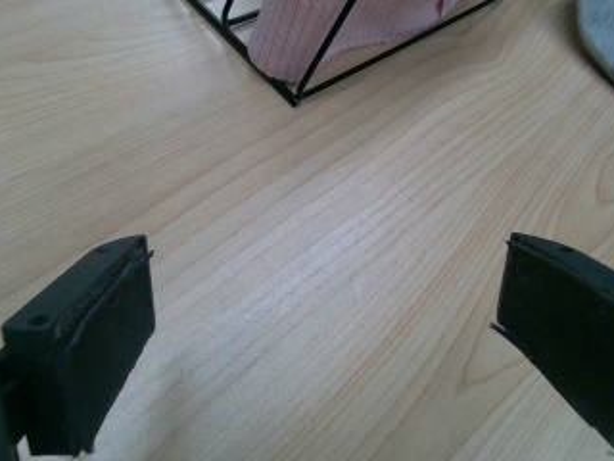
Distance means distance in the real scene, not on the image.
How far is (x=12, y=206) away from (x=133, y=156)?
0.05 meters

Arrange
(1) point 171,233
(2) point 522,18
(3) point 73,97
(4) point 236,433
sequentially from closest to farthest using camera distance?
(4) point 236,433 → (1) point 171,233 → (3) point 73,97 → (2) point 522,18

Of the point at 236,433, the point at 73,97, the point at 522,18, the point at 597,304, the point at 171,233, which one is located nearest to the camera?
the point at 597,304

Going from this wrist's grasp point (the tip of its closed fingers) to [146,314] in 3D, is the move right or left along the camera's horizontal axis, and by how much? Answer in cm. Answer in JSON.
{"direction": "left", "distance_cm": 3.7}

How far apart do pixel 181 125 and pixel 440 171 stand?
0.13 meters

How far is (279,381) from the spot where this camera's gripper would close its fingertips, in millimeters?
57

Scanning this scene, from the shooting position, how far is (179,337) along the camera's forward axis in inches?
5.77

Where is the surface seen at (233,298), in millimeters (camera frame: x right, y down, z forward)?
(-28, 26, 157)

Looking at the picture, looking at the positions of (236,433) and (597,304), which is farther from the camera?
(236,433)

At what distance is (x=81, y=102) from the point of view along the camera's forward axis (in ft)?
0.61

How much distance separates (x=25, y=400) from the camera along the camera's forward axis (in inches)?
2.35

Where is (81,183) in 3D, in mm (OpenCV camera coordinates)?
(-94, -20, 167)

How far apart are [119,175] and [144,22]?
0.329ft

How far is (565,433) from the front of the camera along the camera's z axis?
0.16 metres

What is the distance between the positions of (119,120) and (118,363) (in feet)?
0.46

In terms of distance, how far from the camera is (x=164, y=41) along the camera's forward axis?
0.701ft

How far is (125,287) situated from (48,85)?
6.26 inches

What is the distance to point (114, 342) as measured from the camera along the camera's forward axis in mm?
75

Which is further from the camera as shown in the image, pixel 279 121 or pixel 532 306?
pixel 279 121

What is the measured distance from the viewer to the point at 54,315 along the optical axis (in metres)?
0.06

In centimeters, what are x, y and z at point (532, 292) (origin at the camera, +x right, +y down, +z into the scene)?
(4.6, 1.3, 8.8)

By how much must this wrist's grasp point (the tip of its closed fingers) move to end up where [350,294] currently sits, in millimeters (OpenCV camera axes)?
(15, 18, 53)

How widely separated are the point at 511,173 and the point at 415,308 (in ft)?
0.31

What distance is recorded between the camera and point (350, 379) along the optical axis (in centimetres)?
15.1

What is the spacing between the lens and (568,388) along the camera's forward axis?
81mm

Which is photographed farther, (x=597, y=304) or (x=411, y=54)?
(x=411, y=54)

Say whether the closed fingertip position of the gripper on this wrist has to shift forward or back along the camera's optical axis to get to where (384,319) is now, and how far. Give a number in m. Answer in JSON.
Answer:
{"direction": "forward", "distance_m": 0.051}
